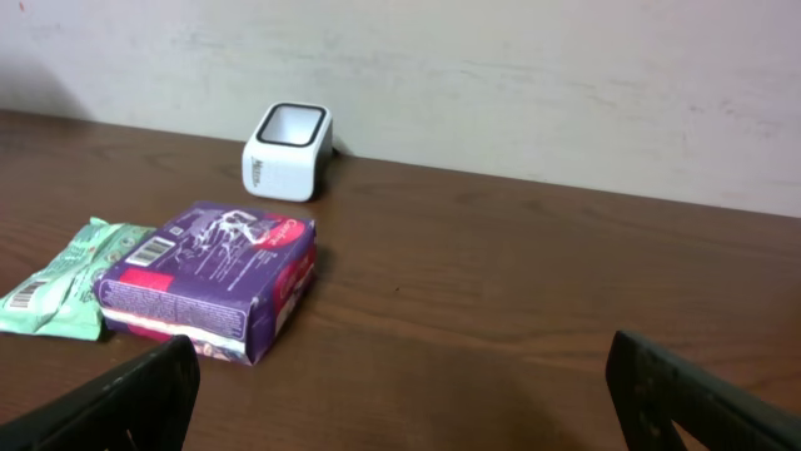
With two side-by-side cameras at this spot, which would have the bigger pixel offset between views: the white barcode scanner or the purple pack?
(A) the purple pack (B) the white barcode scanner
A
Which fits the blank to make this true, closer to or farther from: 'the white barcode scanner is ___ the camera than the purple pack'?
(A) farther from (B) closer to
A
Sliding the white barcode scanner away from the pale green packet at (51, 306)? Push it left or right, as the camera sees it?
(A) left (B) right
B
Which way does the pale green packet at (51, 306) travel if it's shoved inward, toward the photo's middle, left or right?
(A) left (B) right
B
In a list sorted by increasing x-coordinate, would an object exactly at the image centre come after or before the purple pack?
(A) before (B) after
B
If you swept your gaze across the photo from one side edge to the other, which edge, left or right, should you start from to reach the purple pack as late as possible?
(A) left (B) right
B
